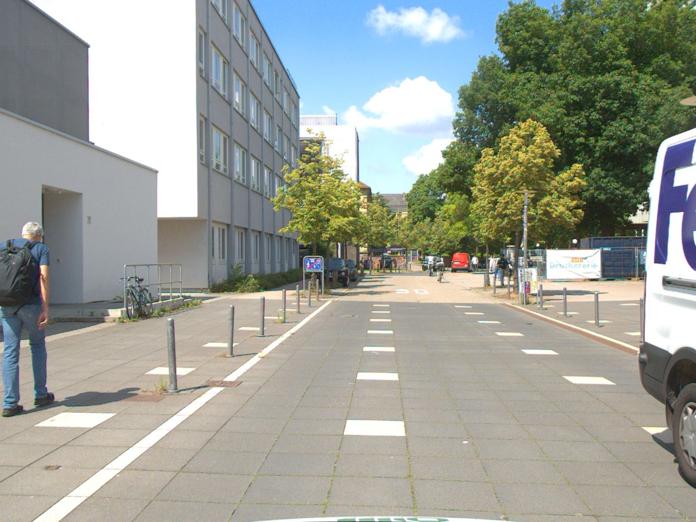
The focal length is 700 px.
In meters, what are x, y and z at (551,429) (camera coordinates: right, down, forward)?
(1.91, 1.50, 6.56)

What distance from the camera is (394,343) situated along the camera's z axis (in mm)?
13372

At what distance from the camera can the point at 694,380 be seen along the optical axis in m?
5.32

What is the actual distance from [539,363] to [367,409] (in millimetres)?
4261

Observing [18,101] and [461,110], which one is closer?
[18,101]

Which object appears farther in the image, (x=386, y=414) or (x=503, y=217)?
(x=503, y=217)

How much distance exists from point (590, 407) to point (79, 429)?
16.9ft

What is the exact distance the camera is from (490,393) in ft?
27.3

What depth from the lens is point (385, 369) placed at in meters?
10.1

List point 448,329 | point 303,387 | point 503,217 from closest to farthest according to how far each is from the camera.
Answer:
point 303,387 → point 448,329 → point 503,217

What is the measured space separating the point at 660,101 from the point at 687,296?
45541 mm

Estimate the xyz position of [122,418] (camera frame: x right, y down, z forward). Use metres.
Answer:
(-2.19, 1.46, 6.86)

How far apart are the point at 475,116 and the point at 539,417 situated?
50.5 meters

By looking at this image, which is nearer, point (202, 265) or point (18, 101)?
point (18, 101)

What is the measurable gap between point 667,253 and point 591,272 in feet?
131

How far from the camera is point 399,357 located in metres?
11.4

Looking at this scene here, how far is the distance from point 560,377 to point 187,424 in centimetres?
527

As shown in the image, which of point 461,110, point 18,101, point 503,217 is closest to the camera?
point 18,101

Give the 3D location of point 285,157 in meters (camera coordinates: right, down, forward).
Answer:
(-5.11, -8.00, 57.06)

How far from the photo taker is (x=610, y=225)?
180ft

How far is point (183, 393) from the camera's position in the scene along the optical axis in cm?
803

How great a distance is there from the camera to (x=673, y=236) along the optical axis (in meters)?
5.42

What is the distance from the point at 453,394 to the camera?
26.8 ft
